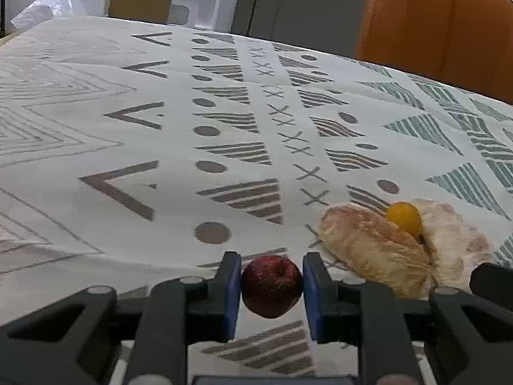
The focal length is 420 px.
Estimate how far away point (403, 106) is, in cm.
42.5
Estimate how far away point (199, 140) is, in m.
0.280
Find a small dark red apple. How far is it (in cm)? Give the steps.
Pixel: (270, 281)
Edge pixels: (271, 255), (271, 318)
Size in pixels = 318 − 255 = 63 px
Actual size ≈ 2.0 cm
Distance = focal length × actual size ÷ size in pixels = 420 × 2.0 ÷ 63 = 13.3 cm
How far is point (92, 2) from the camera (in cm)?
151.0
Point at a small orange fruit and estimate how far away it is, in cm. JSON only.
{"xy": [403, 214], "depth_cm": 24.5}
